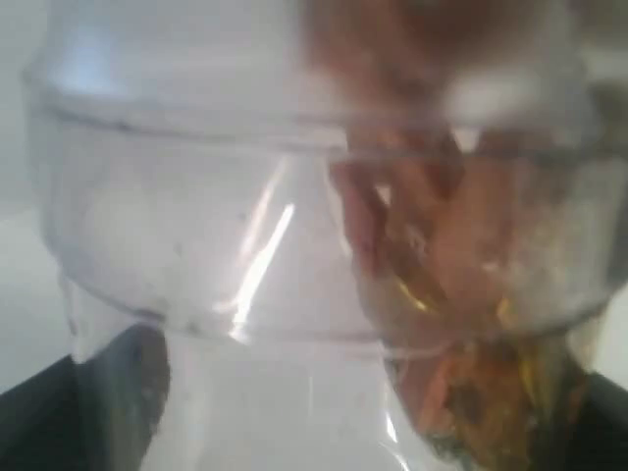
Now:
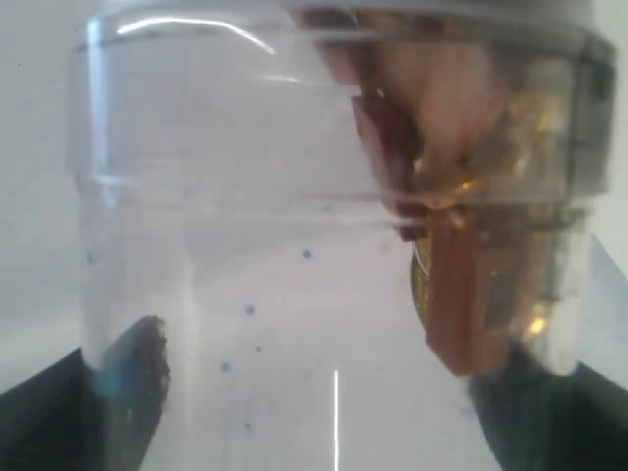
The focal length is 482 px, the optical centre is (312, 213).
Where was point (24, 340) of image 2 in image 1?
out of view
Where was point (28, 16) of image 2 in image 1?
out of view
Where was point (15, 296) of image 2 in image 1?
out of view
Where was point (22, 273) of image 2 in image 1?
out of view
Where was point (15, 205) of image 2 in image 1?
out of view
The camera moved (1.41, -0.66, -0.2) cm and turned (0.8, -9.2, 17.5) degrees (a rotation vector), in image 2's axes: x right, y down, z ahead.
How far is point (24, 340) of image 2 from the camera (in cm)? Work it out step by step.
In image 1: out of view, so can't triangulate
Depth by eye: about 39.4 cm
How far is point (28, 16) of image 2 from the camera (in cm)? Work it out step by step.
In image 1: out of view, so can't triangulate
Depth by eye: about 41.1 cm
